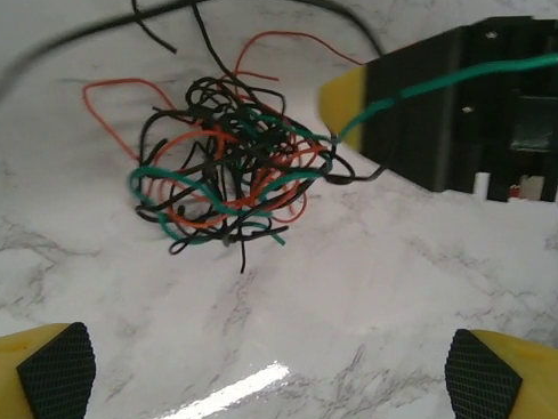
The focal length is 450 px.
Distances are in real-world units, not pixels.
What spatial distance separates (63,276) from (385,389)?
23.1 cm

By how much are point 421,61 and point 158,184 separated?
0.481ft

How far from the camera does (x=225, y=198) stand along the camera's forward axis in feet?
0.864

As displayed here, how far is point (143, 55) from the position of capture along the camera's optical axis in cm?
25.1

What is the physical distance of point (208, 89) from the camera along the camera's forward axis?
264mm

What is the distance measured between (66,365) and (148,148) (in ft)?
0.585

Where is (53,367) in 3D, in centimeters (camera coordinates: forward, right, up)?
(7.9, -4.1, -2.9)

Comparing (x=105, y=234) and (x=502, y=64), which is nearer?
(x=502, y=64)

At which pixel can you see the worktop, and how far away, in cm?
(382, 293), 32.9 cm

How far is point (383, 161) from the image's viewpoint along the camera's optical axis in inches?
7.01

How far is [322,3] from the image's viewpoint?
1.074 feet

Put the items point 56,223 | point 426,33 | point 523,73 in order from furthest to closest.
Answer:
point 426,33, point 56,223, point 523,73

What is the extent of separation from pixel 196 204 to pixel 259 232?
1.70 inches

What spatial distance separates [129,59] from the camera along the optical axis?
0.246 meters

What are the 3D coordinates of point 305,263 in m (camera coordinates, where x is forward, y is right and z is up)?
(0.295, 0.017, -0.035)

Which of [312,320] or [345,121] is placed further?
[312,320]

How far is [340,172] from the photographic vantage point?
1.046 feet

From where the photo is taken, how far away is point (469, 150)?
166mm
